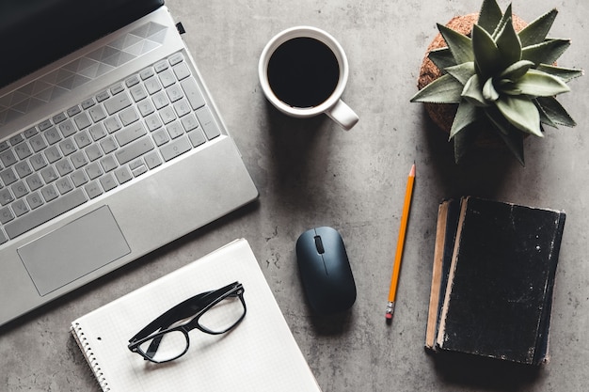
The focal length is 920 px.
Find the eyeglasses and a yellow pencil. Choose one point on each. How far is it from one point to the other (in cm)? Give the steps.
Eyeglasses: pixel (187, 320), depth ~ 107.3 cm
Yellow pencil: pixel (400, 246), depth ~ 109.2 cm
Offset across the image ~ 26.3 cm
Depth offset = 109.2 - 107.3 = 1.9 cm
Straight-line distance = sqrt(offset across the image**2 + depth offset**2) = sqrt(26.3**2 + 1.9**2) = 26.4 cm
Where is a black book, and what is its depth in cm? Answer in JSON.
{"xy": [493, 279], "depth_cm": 105.8}
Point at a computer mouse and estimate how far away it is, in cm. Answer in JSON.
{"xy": [326, 271], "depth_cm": 105.0}
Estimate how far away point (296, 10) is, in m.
1.10
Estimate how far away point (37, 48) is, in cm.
103.6
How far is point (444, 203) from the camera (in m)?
1.08
